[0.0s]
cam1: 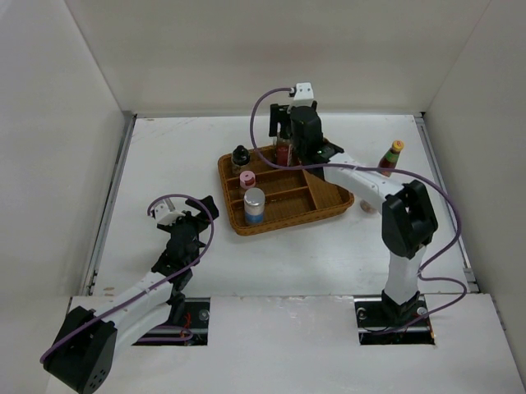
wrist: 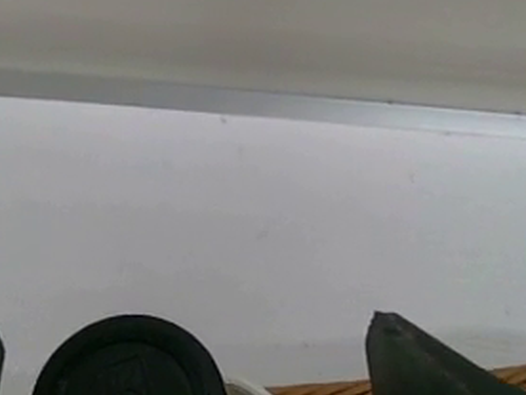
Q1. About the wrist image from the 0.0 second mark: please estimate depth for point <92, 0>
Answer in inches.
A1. 17.3 in

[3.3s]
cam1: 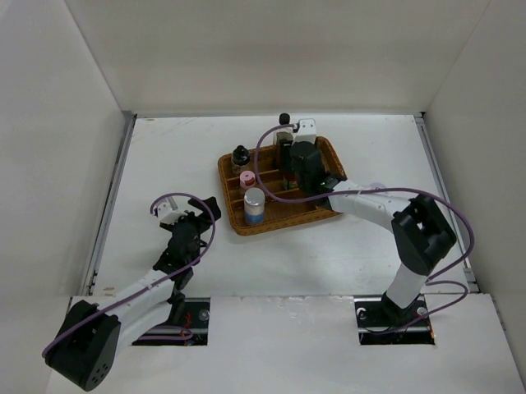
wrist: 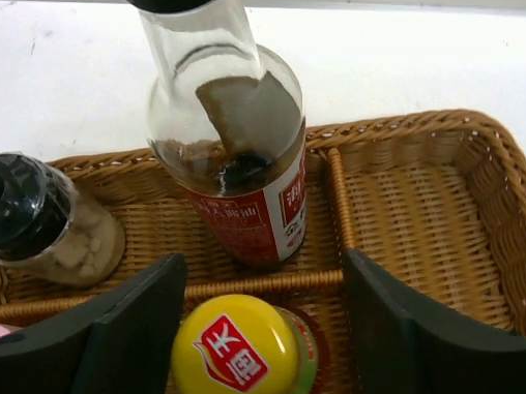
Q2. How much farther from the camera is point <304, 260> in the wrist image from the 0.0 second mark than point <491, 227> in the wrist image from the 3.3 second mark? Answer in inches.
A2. 4.9 in

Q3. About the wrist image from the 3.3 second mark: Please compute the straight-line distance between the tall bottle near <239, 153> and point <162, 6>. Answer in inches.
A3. 2.3 in

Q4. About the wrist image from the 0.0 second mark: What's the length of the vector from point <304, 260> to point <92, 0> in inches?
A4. 7.7 in

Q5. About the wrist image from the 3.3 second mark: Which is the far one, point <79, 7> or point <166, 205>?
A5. point <79, 7>

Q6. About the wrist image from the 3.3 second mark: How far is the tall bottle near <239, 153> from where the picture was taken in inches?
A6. 5.7 in

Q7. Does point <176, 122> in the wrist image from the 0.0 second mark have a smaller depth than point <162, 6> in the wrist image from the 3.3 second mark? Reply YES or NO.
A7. NO

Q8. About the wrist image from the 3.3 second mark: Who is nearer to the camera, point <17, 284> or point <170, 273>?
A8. point <170, 273>

